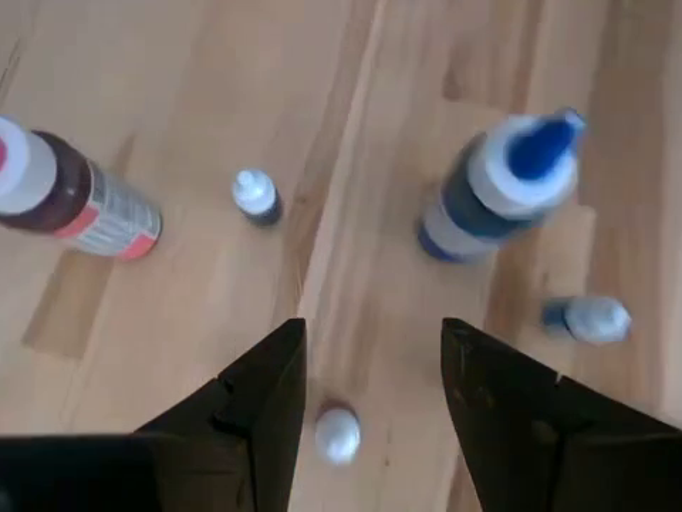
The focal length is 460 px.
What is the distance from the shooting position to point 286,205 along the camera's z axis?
227 mm

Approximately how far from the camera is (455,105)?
23.6 cm

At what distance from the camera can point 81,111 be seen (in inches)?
9.17

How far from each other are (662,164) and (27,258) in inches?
12.59

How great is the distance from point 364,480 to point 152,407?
105 mm

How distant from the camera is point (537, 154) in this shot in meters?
0.126

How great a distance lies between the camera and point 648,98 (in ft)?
0.778

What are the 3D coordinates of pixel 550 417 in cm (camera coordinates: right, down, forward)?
(2.8, 2.2, 6.2)

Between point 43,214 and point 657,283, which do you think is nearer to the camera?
point 43,214

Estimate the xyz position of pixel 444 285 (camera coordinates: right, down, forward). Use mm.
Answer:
(49, 14, 222)

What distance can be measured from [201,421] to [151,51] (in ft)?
0.770

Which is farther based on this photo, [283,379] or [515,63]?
[515,63]

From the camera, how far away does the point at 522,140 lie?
129 mm

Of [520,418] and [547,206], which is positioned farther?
[547,206]

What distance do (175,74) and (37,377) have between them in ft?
0.539

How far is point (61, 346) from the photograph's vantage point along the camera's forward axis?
0.706 feet

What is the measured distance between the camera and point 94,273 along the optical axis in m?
0.220
